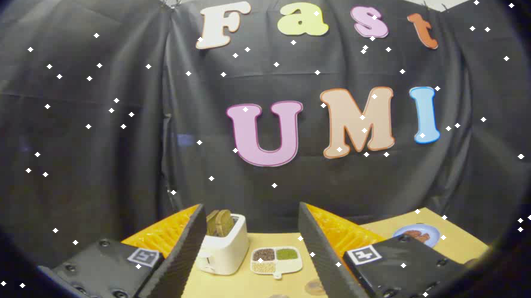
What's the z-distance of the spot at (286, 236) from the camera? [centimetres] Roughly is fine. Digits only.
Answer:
66
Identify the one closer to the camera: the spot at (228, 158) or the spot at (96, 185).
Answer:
spot at (96, 185)
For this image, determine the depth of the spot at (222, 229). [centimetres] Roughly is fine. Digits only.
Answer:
47
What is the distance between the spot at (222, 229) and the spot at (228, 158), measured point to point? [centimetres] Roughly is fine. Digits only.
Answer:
38
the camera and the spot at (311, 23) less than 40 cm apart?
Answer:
nope
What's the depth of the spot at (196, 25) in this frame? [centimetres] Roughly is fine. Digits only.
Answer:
70
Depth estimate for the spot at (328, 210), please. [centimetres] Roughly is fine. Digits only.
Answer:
80
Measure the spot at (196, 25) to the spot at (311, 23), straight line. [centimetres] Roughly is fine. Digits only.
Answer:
54
